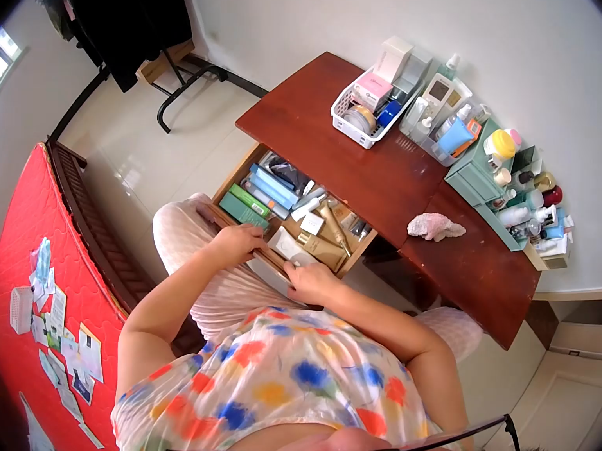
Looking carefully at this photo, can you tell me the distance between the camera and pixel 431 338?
0.34m

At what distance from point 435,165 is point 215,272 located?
2.079 ft

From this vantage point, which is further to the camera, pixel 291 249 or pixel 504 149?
pixel 291 249

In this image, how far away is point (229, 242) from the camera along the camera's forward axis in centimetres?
45.8

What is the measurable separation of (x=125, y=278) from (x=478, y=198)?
1.04 m

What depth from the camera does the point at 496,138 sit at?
0.34 metres

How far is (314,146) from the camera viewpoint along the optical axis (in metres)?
0.49

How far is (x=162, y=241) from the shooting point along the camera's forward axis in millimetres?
478

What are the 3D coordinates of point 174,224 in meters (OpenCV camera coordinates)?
(-0.282, -0.004, 0.485)

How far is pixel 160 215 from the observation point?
1.636ft

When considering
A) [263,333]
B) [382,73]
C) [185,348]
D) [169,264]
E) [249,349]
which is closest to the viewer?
[249,349]

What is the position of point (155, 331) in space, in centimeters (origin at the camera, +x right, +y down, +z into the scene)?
(-26.1, 18.8, 34.2)

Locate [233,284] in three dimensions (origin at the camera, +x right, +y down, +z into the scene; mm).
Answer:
(-146, 127, 491)

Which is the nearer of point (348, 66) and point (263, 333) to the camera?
point (263, 333)

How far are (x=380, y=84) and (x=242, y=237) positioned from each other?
44.2 cm

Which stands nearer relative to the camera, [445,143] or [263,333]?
[263,333]

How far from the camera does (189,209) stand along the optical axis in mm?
533

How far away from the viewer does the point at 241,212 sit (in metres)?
0.57

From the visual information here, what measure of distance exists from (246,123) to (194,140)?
0.72 meters

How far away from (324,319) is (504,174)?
1.575 ft

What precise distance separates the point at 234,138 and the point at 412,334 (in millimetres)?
1065

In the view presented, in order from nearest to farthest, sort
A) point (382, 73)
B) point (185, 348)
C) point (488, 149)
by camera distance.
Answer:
point (488, 149) → point (382, 73) → point (185, 348)

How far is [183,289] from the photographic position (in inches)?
14.81
